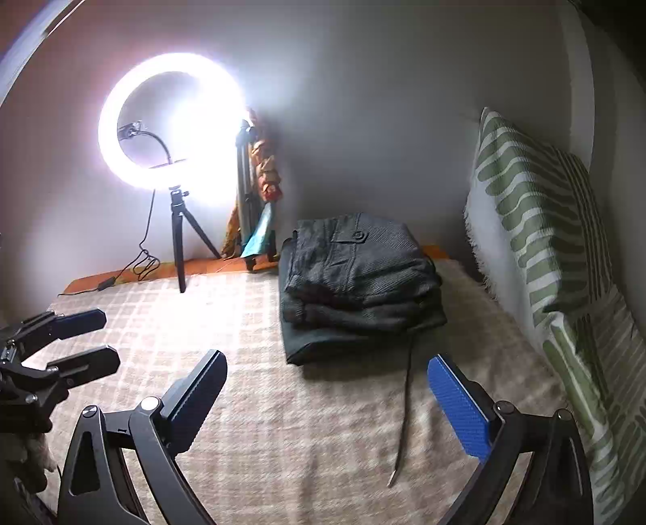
- checked beige bedspread visible: yes
- pants (x, y): (359, 266)
- tripod position in the image: (177, 218)
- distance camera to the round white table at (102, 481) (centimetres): not in frame
